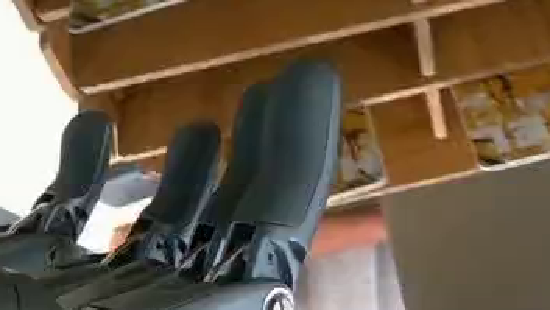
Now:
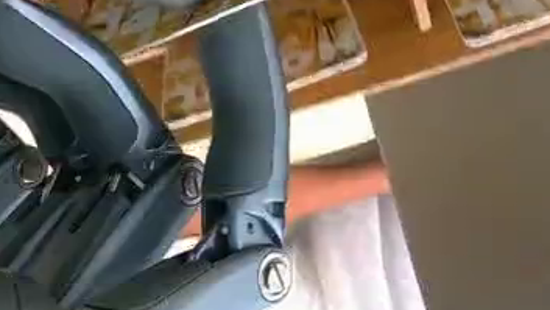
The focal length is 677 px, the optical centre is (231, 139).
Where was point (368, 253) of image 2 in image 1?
[365, 302]
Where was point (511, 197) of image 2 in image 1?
[511, 281]
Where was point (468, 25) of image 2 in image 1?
[483, 150]
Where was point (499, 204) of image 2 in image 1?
[499, 287]
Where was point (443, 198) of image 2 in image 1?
[445, 277]
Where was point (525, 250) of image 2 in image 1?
out of view
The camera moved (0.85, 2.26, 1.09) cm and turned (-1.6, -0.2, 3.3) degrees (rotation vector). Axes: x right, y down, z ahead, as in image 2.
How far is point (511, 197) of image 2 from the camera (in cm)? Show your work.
Match in image 1: (511, 281)
Lens distortion: small
Corrected for the turn = (511, 281) rotated by (1.6, 0.2, -3.3) degrees = (519, 245)
Shift in y = 245 − 197 = 48 px
Pixels from centre = 245 − 139 = 106 px
Depth = (focal length × move down − pixels from centre × move ahead) / shift = (677 × 2.26 − 106 × 1.09) / 48 = (1530.02 − 115.54) / 48 = 1414.48 / 48 = 29.5 cm
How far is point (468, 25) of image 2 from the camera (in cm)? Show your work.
Match in image 1: (483, 150)
Lens distortion: small
Corrected for the turn = (483, 150) rotated by (1.6, 0.2, -3.3) degrees = (485, 116)
Shift in y = 116 − 25 = 91 px
Pixels from centre = 116 − 139 = -23 px
Depth = (focal length × move down − pixels from centre × move ahead) / shift = (677 × 2.26 − (-23) × 1.09) / 91 = (1530.02 − (-25.07)) / 91 = 1555.09 / 91 = 17.1 cm
